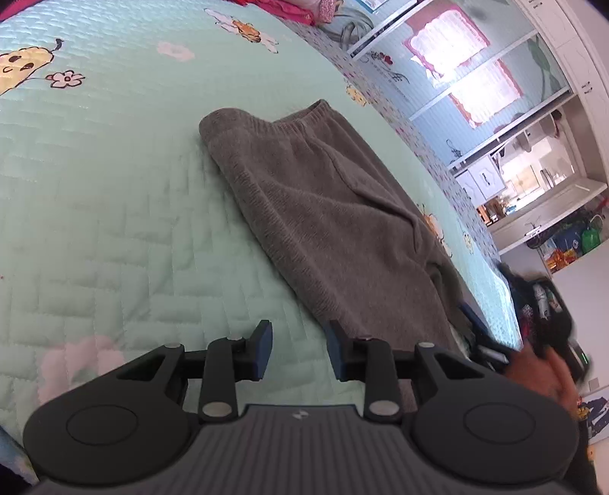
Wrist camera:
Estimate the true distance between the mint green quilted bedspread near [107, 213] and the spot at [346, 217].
Approximately 207 millimeters
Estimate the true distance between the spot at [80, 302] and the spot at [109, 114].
Approximately 141 millimeters
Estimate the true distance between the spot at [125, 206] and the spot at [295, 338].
Approximately 138 millimeters
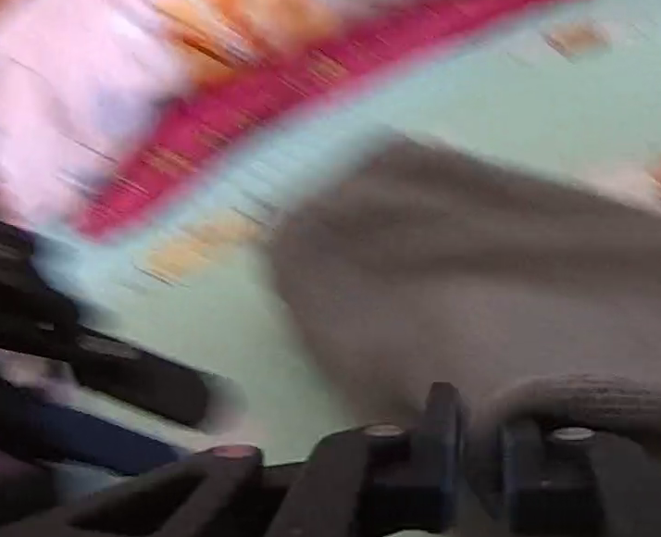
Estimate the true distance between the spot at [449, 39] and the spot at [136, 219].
Approximately 451 millimeters
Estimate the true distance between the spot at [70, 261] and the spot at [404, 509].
Approximately 598 millimeters
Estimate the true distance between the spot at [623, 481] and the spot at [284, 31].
Approximately 720 millimeters
